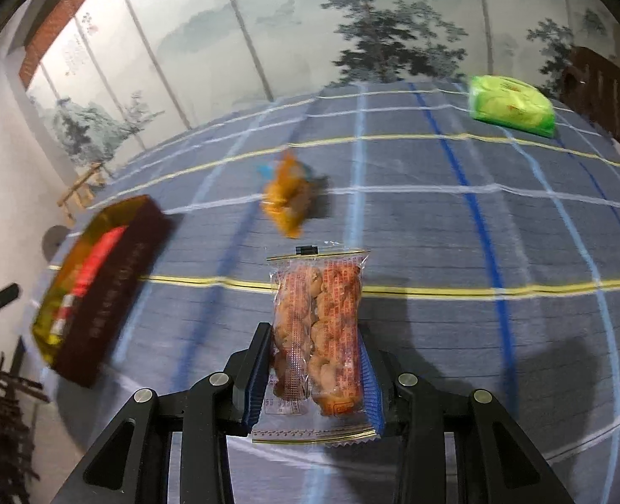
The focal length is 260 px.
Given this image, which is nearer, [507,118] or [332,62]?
[507,118]

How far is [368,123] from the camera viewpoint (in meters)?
0.328

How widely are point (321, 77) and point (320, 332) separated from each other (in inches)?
42.68

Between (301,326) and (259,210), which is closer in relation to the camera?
(301,326)

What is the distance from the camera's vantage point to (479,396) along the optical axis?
0.199 feet

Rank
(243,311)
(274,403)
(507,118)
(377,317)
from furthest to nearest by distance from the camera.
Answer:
(507,118) > (243,311) > (377,317) > (274,403)

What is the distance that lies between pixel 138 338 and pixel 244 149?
0.313 meters

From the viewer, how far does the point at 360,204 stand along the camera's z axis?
0.728 feet

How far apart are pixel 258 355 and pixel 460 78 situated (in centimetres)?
118.9

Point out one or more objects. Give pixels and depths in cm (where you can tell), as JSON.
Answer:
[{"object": "clear snack packet", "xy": [317, 323]}, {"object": "bench", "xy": [437, 230], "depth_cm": 18.0}]

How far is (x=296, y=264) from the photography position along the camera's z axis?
13.4 centimetres

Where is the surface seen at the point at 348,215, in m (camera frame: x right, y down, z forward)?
(0.033, -0.031, 0.216)

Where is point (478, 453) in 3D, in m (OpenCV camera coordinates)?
(0.045, 0.052, 0.041)

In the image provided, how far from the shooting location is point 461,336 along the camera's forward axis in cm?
12.7

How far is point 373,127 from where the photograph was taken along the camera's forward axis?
31.7 cm

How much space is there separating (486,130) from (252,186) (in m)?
0.315

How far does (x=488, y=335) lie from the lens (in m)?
0.121

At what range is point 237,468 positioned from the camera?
4.24 inches
